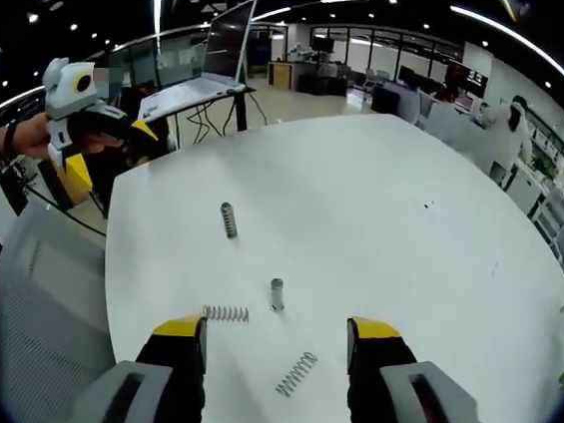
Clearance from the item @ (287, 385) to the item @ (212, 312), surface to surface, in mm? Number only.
71
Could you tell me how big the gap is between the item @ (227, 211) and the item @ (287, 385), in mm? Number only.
183
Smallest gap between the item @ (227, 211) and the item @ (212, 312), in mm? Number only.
105
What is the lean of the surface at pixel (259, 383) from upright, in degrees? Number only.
90
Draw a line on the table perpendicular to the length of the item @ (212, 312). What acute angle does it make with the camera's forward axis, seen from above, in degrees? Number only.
1
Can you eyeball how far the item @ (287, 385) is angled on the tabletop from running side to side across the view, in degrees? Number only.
55
